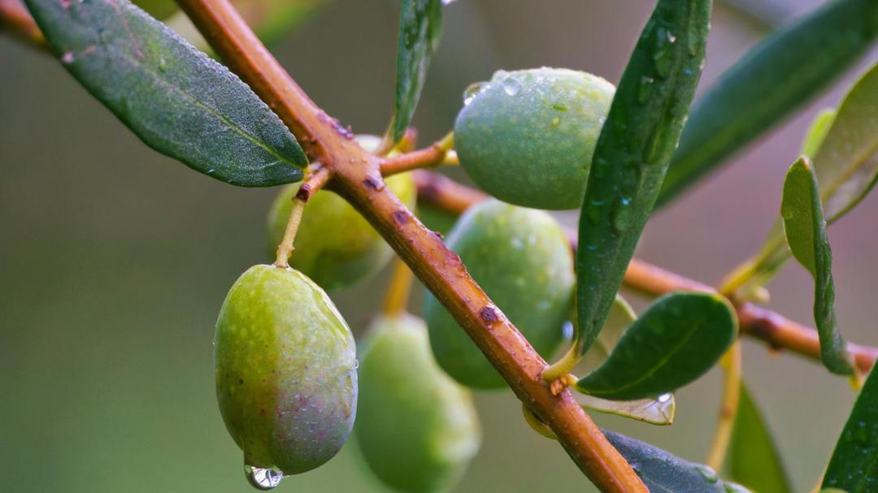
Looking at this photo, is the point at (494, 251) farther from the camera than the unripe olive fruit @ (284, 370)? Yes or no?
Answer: Yes
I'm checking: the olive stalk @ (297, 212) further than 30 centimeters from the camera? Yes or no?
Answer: No
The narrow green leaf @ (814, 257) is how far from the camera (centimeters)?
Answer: 14.6 centimeters
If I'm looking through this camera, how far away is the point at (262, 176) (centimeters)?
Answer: 14.5 centimeters
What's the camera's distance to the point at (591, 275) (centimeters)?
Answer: 14.0 centimeters
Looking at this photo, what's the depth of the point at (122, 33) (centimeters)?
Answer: 13.0 centimeters
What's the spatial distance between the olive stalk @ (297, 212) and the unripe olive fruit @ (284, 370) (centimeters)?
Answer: 1.7 centimeters
